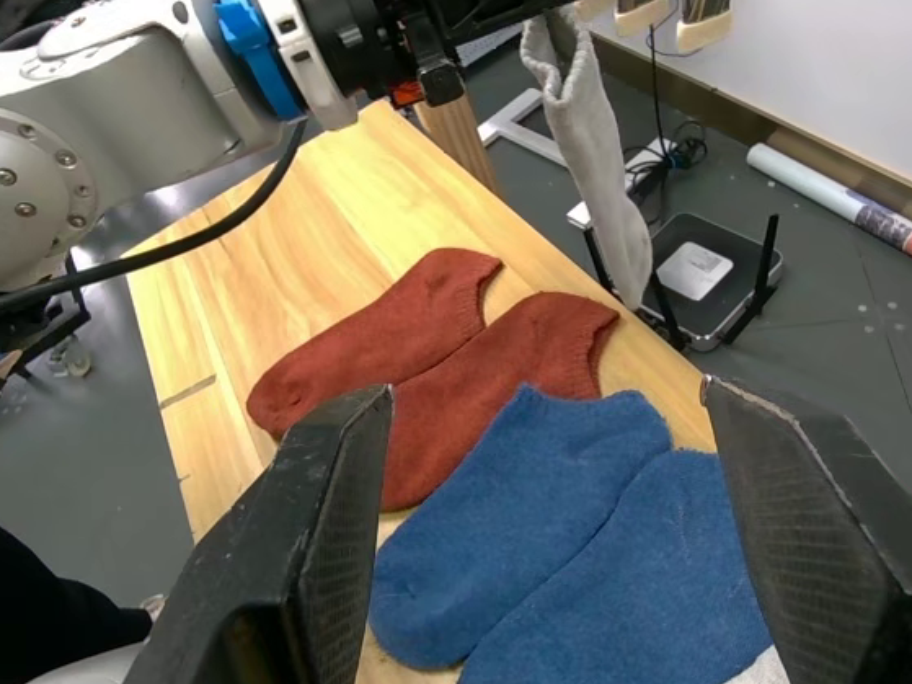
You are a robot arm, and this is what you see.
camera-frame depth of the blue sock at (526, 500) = 319 millimetres
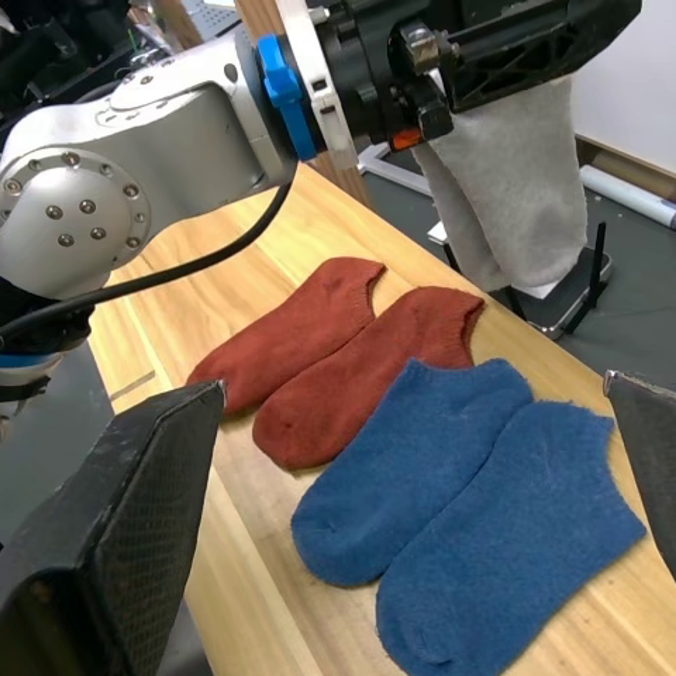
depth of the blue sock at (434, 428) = 348 millimetres
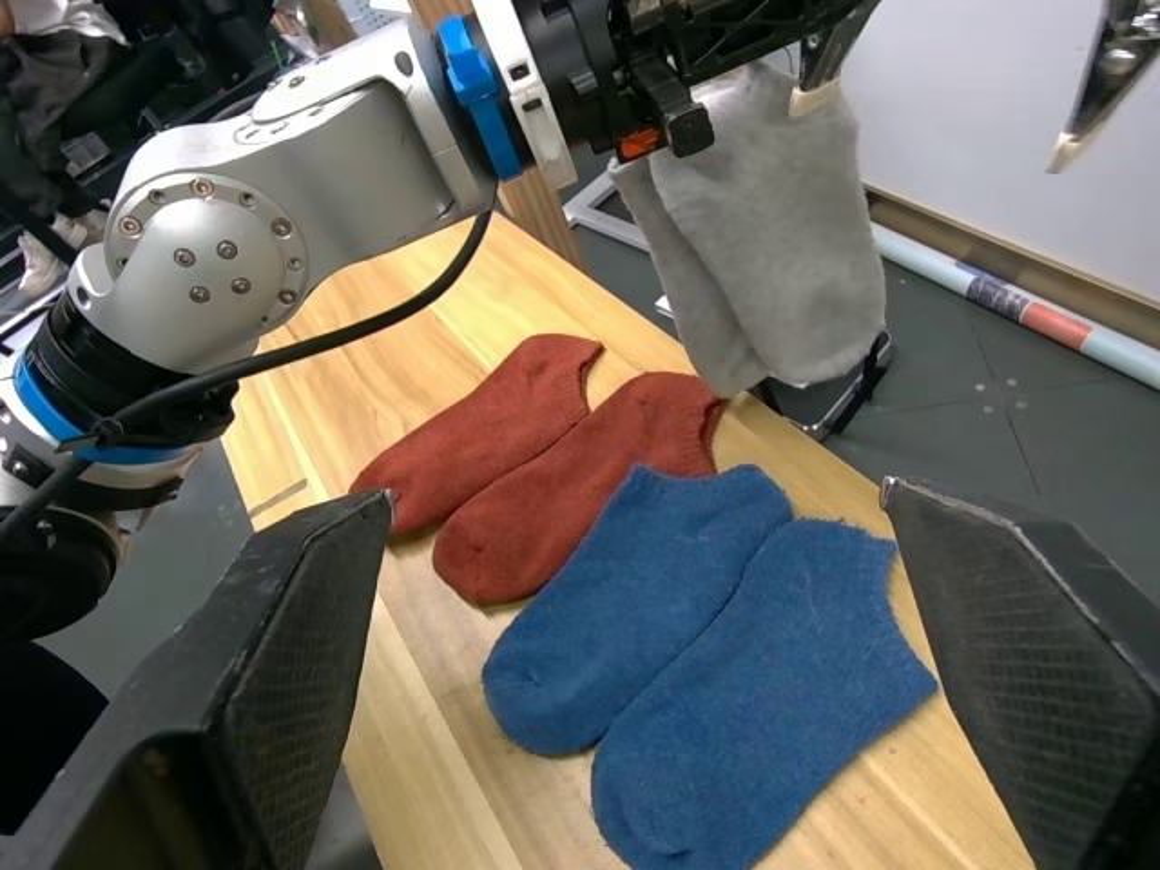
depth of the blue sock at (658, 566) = 348 millimetres
